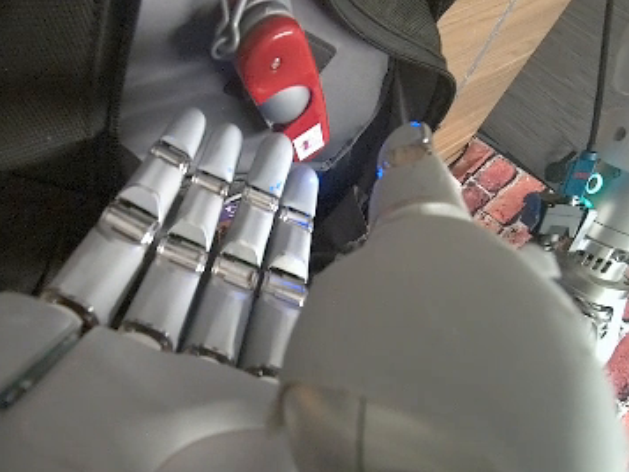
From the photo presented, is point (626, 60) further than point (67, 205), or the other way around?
point (626, 60)

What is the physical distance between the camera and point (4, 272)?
140 millimetres

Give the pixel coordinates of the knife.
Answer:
[275,62]

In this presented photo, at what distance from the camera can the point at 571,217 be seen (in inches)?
12.73

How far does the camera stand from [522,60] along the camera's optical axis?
796 mm

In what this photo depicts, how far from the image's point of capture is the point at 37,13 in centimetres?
10.4

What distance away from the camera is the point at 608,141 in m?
0.311

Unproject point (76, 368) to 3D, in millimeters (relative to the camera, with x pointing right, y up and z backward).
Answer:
(-39, -20, -57)

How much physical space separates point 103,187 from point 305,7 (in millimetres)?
138

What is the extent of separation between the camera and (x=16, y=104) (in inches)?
4.52

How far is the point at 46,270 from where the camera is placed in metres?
0.148

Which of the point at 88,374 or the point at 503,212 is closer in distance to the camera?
the point at 88,374

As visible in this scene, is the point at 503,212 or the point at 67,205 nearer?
the point at 67,205

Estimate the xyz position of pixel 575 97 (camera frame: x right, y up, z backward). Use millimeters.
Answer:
(1037, 515, -1878)

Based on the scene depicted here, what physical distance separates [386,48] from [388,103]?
109mm

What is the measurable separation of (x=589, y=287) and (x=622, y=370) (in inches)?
25.75

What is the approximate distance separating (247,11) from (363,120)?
21.0 cm

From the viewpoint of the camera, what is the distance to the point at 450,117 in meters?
0.742
